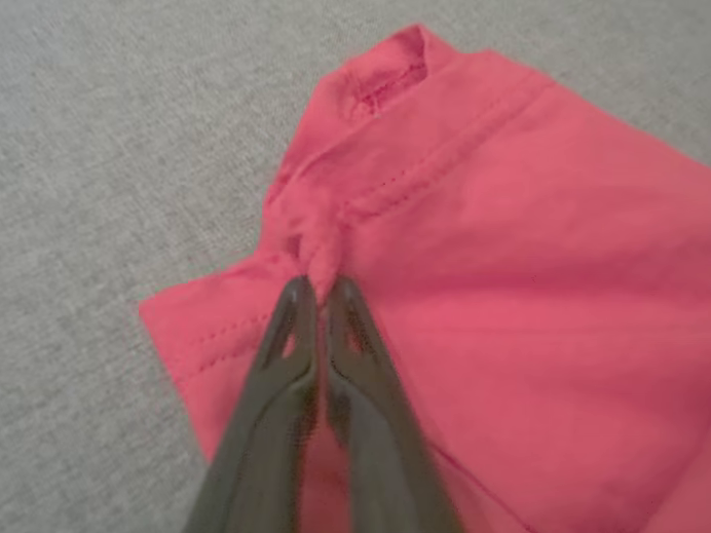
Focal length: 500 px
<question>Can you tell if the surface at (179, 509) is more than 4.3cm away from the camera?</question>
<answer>Yes</answer>
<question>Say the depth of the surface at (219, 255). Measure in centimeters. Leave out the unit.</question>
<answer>11.9</answer>
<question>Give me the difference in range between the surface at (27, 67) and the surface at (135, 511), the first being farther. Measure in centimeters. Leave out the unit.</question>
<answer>4.3</answer>
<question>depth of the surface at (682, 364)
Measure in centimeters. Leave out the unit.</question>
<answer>10.8</answer>
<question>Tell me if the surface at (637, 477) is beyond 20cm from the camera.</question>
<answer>No</answer>
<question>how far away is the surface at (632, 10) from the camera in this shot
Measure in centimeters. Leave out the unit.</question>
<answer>21.0</answer>
